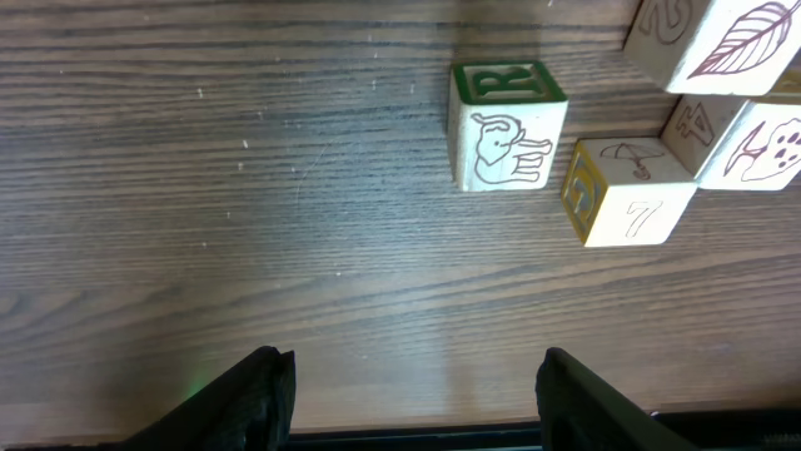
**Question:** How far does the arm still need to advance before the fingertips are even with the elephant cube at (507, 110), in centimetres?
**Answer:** 4.3

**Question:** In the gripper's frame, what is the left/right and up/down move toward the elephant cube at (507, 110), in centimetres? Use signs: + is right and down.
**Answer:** 3.0, -5.2

